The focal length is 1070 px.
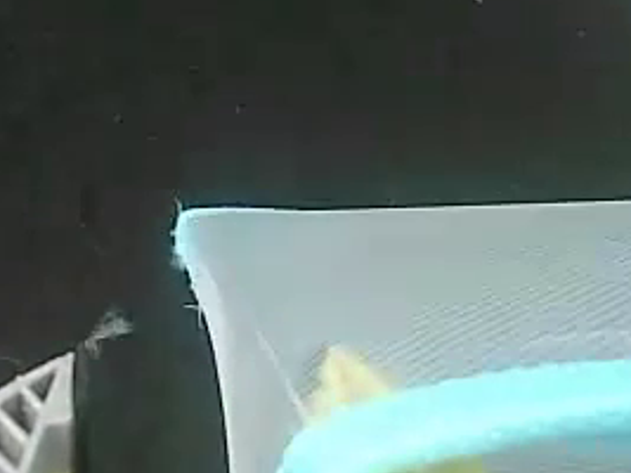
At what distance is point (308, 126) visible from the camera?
0.323 metres

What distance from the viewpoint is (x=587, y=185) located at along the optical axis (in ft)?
1.052

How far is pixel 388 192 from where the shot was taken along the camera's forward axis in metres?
0.318

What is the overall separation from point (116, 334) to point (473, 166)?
0.377 feet

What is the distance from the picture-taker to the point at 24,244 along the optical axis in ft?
1.017

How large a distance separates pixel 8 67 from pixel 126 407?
0.111 metres

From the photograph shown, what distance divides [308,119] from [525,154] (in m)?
0.064

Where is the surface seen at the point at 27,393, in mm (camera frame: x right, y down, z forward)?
(-33, 18, 120)

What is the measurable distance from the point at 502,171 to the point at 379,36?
0.180 feet

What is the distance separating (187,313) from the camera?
307 mm

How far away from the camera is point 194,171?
0.319 m

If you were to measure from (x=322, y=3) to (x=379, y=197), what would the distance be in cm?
6.4

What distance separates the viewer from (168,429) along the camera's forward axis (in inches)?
11.86

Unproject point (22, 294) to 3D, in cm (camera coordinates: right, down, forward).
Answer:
(-8.5, 1.7, 30.6)

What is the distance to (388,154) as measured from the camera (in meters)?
0.322

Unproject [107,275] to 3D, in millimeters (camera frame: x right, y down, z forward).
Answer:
(-60, 11, 309)

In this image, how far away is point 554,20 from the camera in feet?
1.094

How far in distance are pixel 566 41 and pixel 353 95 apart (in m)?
0.065
